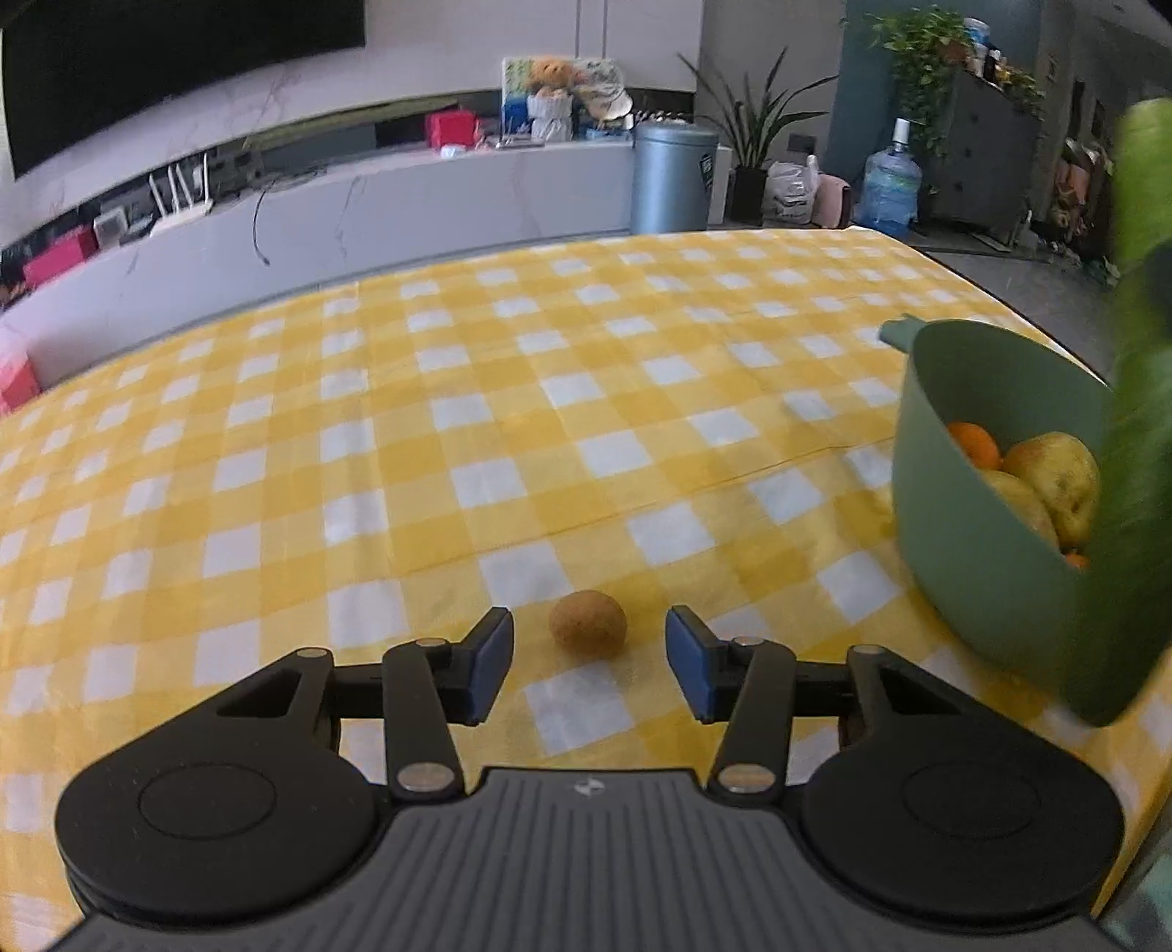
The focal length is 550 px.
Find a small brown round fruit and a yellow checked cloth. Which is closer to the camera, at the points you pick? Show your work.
Small brown round fruit: at (587, 622), depth ≈ 17.8 cm
Yellow checked cloth: at (439, 440), depth ≈ 26.7 cm
Comparison: 17.8 < 26.7
Closer to the camera: small brown round fruit
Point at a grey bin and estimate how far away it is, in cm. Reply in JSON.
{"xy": [674, 176], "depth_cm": 141.2}
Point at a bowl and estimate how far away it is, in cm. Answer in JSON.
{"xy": [974, 513], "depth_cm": 14.5}
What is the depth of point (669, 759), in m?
0.160
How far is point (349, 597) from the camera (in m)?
0.198
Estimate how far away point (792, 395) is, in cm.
30.7
